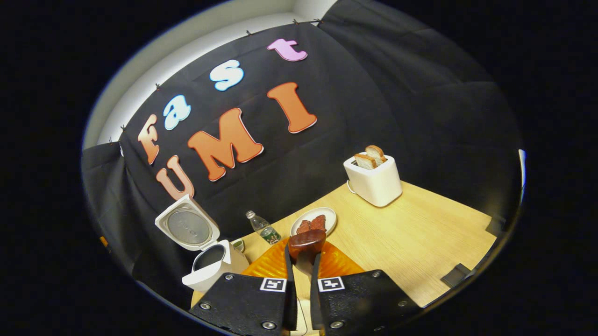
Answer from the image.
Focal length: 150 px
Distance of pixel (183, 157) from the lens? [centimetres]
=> 66.0 cm
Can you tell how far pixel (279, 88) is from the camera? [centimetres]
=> 66.8 cm
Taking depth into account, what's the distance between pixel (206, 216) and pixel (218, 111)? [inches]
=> 23.2 in
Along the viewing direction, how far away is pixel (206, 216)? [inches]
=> 17.9 in
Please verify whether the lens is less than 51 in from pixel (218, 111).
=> Yep
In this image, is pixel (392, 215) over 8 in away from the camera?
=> Yep
